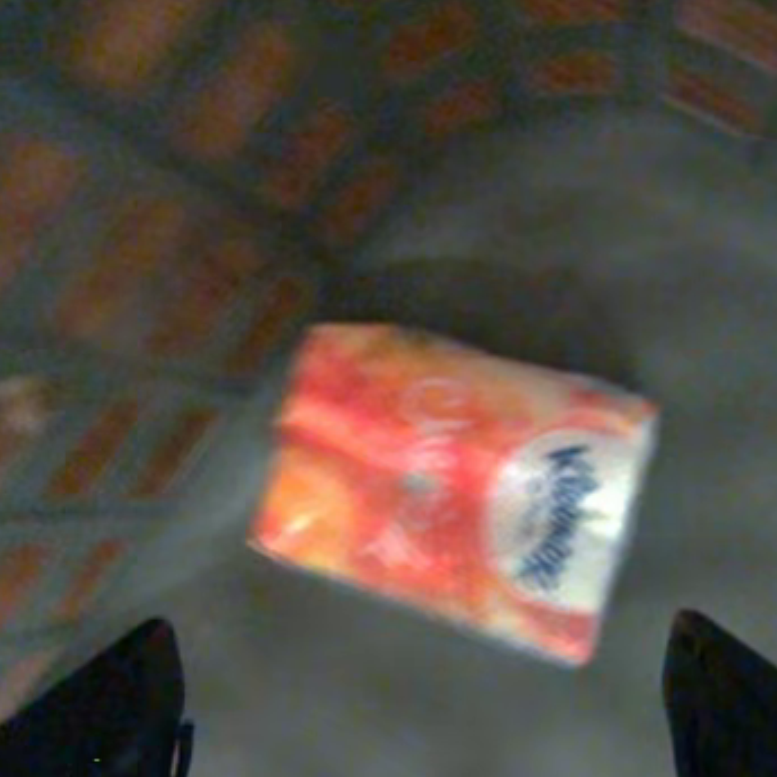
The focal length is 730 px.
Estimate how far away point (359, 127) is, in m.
0.145
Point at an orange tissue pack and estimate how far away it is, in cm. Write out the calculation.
Position in the image: (462, 458)
Endpoints: (278, 424), (627, 537)
Span in the image = sqrt((627 - 278)**2 + (537 - 424)**2) = 367 px
Physical span ~ 7.4 cm
Depth = focal length * physical span / span in the image = 730 * 7.4 / 367 = 14.7 cm
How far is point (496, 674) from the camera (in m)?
0.164
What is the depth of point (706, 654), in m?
0.084
